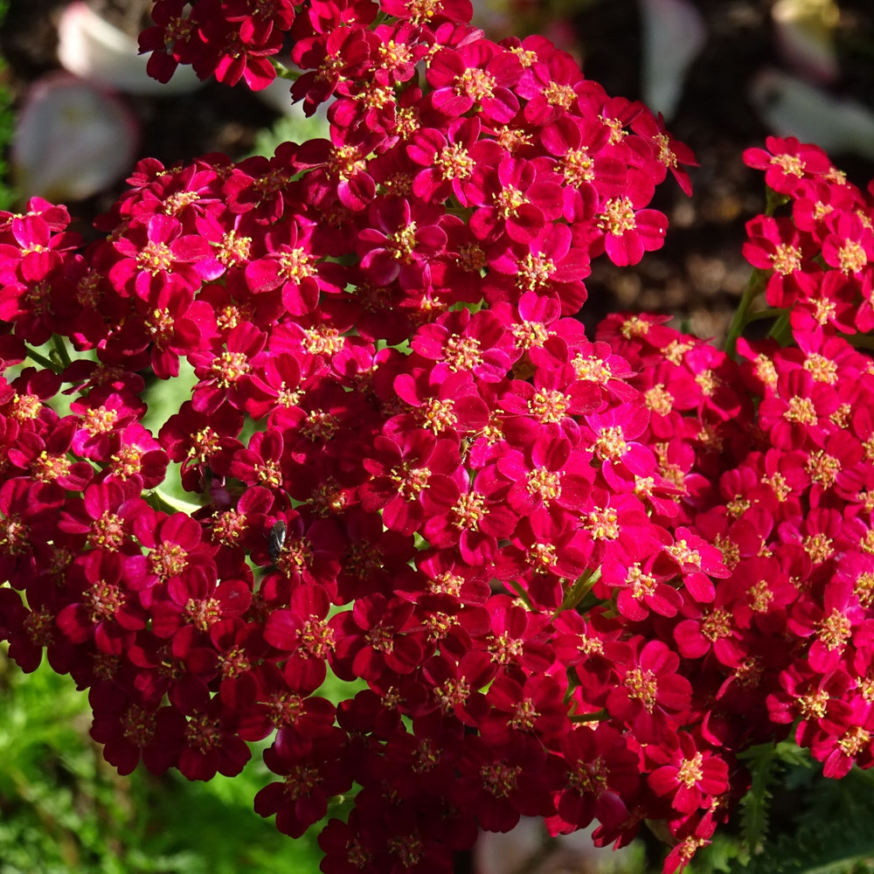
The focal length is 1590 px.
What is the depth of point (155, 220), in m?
0.18
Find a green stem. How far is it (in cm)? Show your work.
Pixel: (744, 309)
Edges: (728, 354), (760, 270)
Size in pixels = √((760 - 728)² + (354 - 270)²) = 90 px
True size ≈ 1.2 cm
Distance from the camera = focal length × true size / size in pixels = 1590 × 1.2 / 90 = 21.2 cm
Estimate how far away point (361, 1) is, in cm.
18.4
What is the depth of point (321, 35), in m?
0.18
